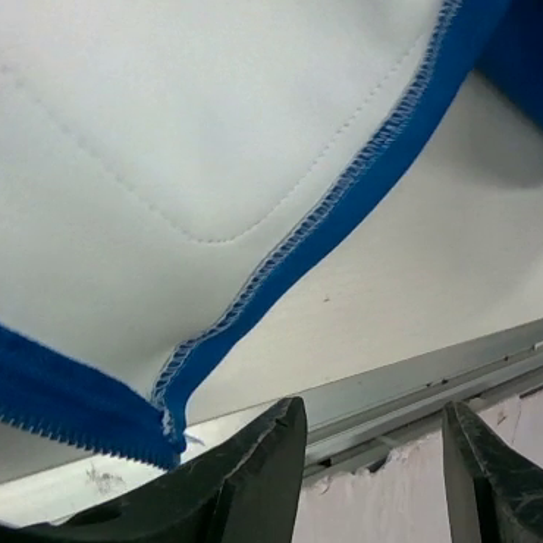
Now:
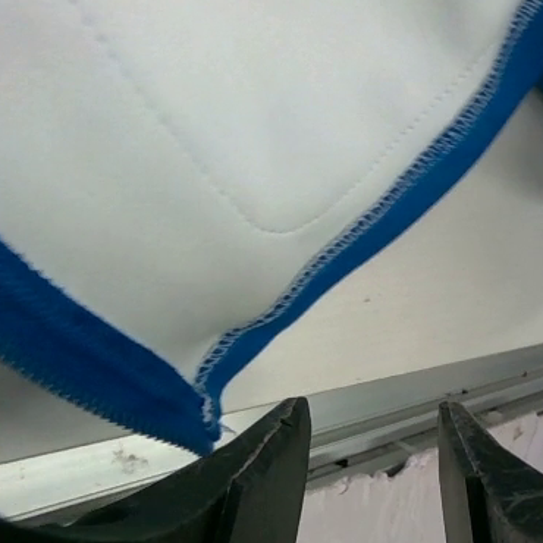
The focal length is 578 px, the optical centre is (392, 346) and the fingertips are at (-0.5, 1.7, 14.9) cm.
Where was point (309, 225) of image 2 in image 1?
[250, 232]
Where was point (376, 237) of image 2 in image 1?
[324, 236]
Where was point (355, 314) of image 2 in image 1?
[316, 315]
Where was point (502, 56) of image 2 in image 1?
[433, 45]
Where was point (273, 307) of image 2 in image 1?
[225, 315]
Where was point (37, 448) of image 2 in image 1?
[5, 475]
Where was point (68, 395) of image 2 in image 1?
[12, 420]
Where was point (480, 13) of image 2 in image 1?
[406, 5]
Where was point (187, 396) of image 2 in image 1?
[143, 411]
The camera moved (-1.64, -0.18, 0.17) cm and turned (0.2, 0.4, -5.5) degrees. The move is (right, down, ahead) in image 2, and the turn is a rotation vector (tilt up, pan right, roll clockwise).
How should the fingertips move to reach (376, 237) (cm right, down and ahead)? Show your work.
Match in image 1: (324, 236)
Lens distortion: small
Corrected for the turn = (324, 236) rotated by (-0.2, -0.4, 5.5) degrees = (331, 232)
Disparity in x = 331 - 376 = -45 px
Pixels from centre = 331 - 392 = -61 px
Depth = (focal length · move right - pixels from centre · move ahead) / disparity = (578 · (-1.64) - (-61) · 0.17) / (-45) = (-947.92 - (-10.37)) / (-45) = -937.55 / (-45) = 20.8 cm
Right of the camera = (x - centre x) · depth / focal length = (376 - 392) · 20.8 / 578 = -0.6 cm
Down from the camera = (y - centre y) · depth / focal length = (237 - 346) · 20.8 / 578 = -3.9 cm
Offset = (right, down, depth) - fingertips = (-0.6, -3.9, 20.8) - (-0.5, 1.7, 14.9) = (-0.1, -5.6, 5.9) cm
Between the fingers? no
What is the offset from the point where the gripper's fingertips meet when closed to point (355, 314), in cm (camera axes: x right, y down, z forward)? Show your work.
Match in image 1: (316, 315)
Lens distortion: small
Corrected for the turn = (316, 315) rotated by (-0.2, -0.4, 5.5) degrees = (315, 310)
Disparity in x = 315 - 355 = -40 px
Pixels from centre = 315 - 392 = -77 px
Depth = (focal length · move right - pixels from centre · move ahead) / disparity = (578 · (-1.64) - (-77) · 0.17) / (-40) = (-947.92 - (-13.09)) / (-40) = -934.83 / (-40) = 23.4 cm
Right of the camera = (x - centre x) · depth / focal length = (355 - 392) · 23.4 / 578 = -1.5 cm
Down from the camera = (y - centre y) · depth / focal length = (314 - 346) · 23.4 / 578 = -1.3 cm
Offset = (right, down, depth) - fingertips = (-1.5, -1.3, 23.4) - (-0.5, 1.7, 14.9) = (-1.0, -3.0, 8.5) cm
Between the fingers? no
